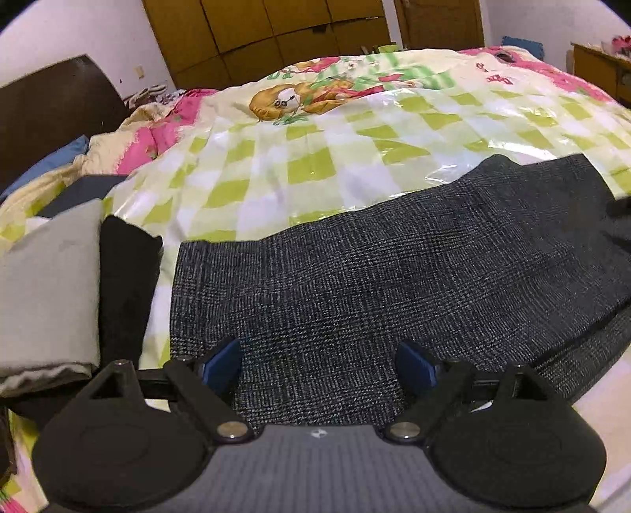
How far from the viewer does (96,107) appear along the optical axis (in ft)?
2.717

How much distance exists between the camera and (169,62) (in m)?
1.623

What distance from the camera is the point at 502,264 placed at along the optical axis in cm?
16.3

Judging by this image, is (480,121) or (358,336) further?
(480,121)

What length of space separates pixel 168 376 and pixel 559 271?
0.227 metres

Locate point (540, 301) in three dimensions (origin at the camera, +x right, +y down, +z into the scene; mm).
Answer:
(136, 17, 141)

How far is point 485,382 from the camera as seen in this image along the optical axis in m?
0.085

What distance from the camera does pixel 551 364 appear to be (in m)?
0.120

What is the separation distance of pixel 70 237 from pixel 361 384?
1.049 feet

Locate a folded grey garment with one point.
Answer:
(47, 284)

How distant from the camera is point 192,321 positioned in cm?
15.8

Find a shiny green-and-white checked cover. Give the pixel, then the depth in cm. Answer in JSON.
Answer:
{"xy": [315, 157], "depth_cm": 33.3}

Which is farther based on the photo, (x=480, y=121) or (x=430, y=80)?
(x=430, y=80)

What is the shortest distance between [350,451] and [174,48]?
2.556m

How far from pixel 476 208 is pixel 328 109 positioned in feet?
1.474

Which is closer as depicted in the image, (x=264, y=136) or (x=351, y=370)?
(x=351, y=370)

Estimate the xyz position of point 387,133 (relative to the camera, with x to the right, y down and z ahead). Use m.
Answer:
(0.102, -0.207, 0.390)

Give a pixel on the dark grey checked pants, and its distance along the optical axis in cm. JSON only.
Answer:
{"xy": [394, 276], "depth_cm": 17.0}

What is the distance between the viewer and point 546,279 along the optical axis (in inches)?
5.90

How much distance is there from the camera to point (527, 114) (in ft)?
1.185

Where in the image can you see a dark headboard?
(51, 106)
